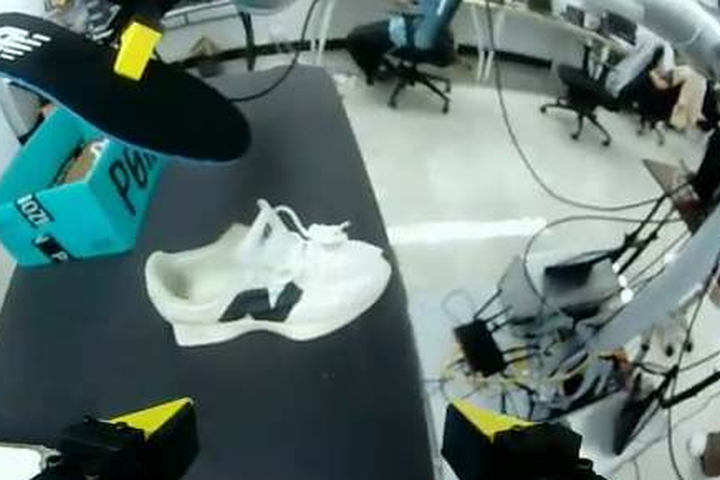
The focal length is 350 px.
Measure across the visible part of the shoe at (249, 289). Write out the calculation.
Actual span ≈ 23.8 cm
Opposite edges: (172, 327), (350, 240)
Apparent span = √((350 - 172)² + (327 - 240)²) = 198 px
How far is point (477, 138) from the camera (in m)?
1.960
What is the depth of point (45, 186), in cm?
57.4
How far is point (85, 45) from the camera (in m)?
0.159
